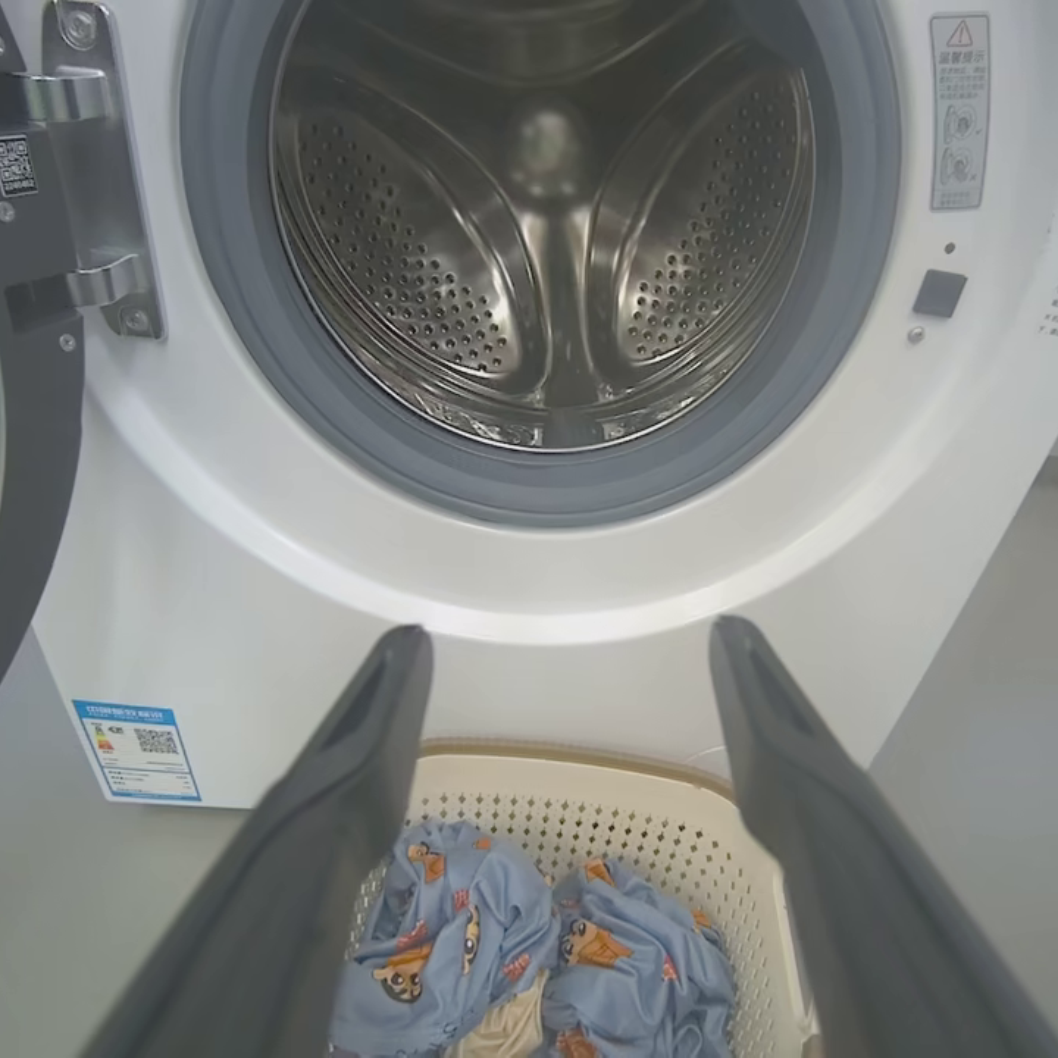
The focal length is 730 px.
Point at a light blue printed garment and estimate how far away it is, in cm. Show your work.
Location: (639, 989)
Opposite edges: (560, 958), (725, 958)
Size in the image = 725 - 560 = 165 px
Actual size ≈ 10.3 cm
Distance from the camera = focal length · actual size / size in the image = 730 · 10.3 / 165 = 45.6 cm
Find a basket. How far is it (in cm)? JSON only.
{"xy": [587, 805], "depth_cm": 51.3}
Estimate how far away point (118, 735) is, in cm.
48.9
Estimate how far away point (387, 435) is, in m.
0.396
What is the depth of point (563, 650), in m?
0.465
